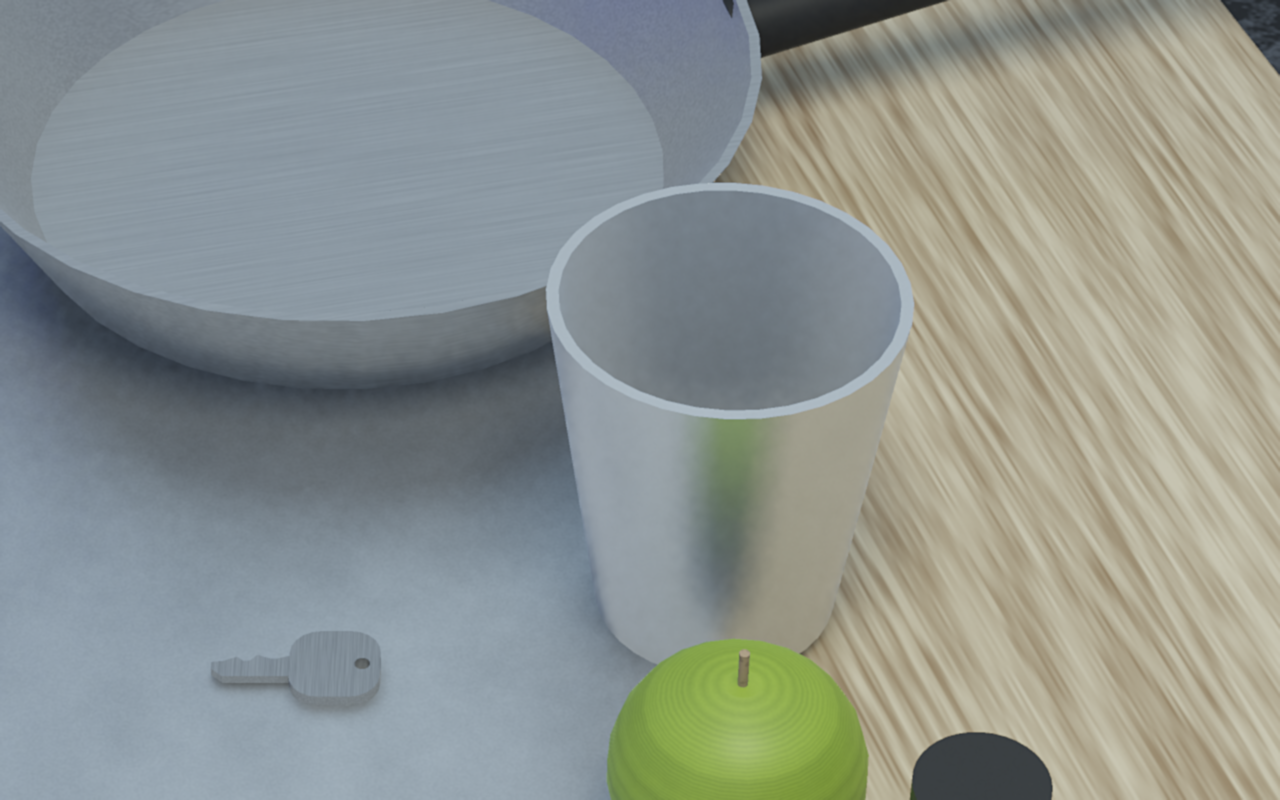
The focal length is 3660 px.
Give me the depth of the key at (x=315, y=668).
92.7cm
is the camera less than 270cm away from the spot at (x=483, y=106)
yes
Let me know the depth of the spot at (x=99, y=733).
91.3cm
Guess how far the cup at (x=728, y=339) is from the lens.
94.6cm
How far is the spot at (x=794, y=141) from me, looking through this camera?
110.6cm
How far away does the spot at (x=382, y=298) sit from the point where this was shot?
103.5cm
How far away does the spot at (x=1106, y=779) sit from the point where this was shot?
91.3cm
